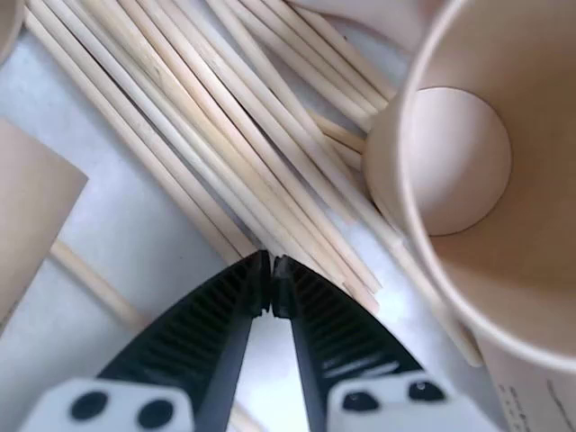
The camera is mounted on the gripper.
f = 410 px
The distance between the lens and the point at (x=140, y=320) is 14 centimetres.
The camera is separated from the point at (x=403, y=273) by 15 centimetres.
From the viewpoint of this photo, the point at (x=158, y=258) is 15 centimetres away.
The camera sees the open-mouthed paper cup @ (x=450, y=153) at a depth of 16 centimetres.
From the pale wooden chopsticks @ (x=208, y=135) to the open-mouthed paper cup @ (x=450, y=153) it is 9 centimetres.
